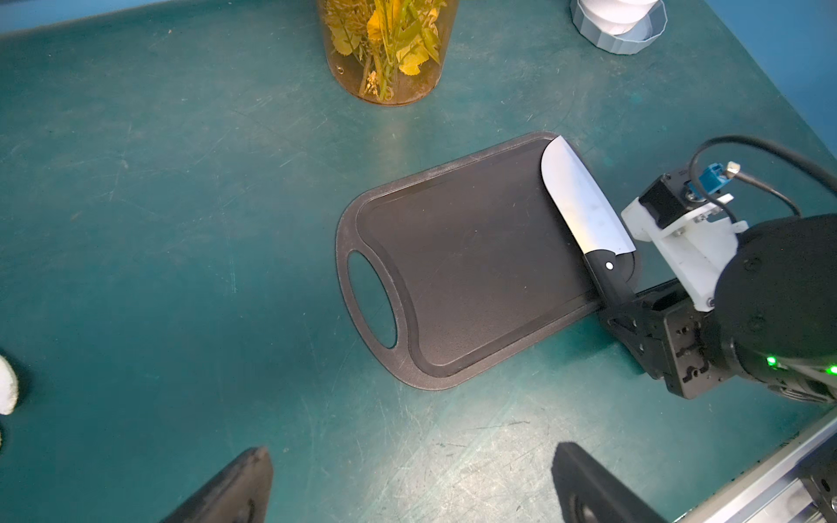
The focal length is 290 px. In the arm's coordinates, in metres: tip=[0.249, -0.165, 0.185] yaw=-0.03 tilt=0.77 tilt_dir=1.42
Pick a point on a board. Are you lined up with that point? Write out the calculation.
Board: pixel (476, 253)
Spot straight below the gripper: (392, 398)
Gap right in the picture ≈ 0.084 m
Gap up in the picture ≈ 0.130 m
Picture right, in the arm's axes = (cos(yaw), sin(yaw)) = (cos(-0.03), sin(-0.03)) = (1.000, -0.030)
Picture up, in the arm's axes = (-sin(yaw), cos(yaw)) = (0.030, 1.000)
Move = gap right × picture right + gap up × picture up = 0.084 × (1.000, -0.030) + 0.130 × (0.030, 1.000) = (0.088, 0.127) m
New position = tip + move = (0.249, -0.165) + (0.088, 0.127) = (0.337, -0.038) m
Distance to move = √(0.088² + 0.127²) = 0.155 m
Lined up (within 0.02 m)? 0.155 ≥ 0.02, so no
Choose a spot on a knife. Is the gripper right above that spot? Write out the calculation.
Knife: pixel (585, 203)
Spot straight below the gripper: (392, 398)
Gap right in the picture ≈ 0.208 m
Gap up in the picture ≈ 0.184 m
Picture right, in the arm's axes = (cos(yaw), sin(yaw)) = (cos(-0.03), sin(-0.03)) = (1.000, -0.030)
Picture up, in the arm's axes = (-sin(yaw), cos(yaw)) = (0.030, 1.000)
Move = gap right × picture right + gap up × picture up = 0.208 × (1.000, -0.030) + 0.184 × (0.030, 1.000) = (0.214, 0.178) m
New position = tip + move = (0.249, -0.165) + (0.214, 0.178) = (0.463, 0.013) m
Distance to move = √(0.214² + 0.178²) = 0.278 m
Lined up (within 0.02 m)? 0.278 ≥ 0.02, so no
